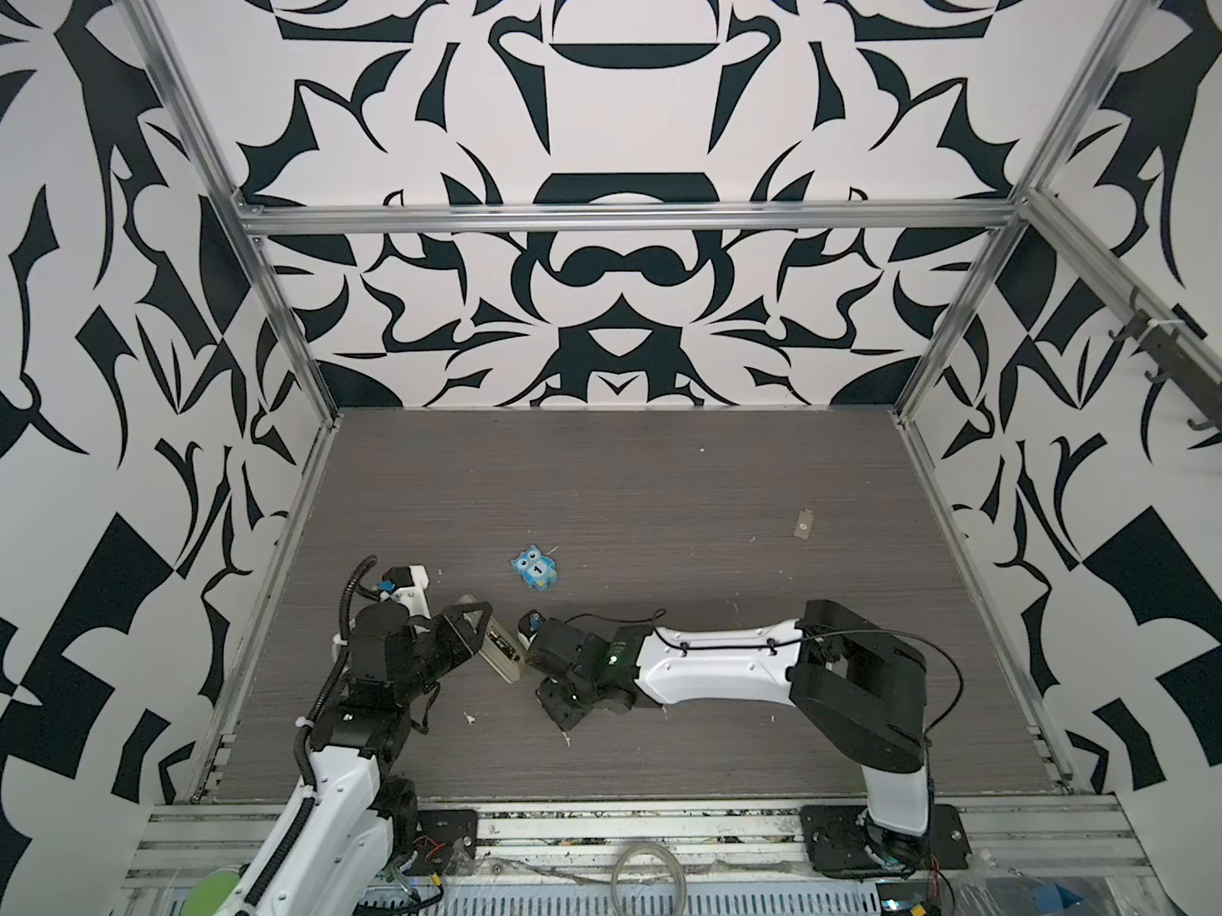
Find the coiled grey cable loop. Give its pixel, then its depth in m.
(615, 902), 0.723 m
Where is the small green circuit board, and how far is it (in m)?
(909, 913), 0.715 m
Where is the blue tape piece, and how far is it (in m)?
(1054, 899), 0.687 m
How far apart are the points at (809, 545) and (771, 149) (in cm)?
61.9
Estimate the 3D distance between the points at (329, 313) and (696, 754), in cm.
94.0
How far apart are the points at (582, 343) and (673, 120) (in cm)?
40.9
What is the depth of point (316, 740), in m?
0.59
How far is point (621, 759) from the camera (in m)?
0.82
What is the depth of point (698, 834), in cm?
76.6
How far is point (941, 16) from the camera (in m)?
0.77
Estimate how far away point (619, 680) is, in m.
0.62
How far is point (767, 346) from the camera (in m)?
1.17
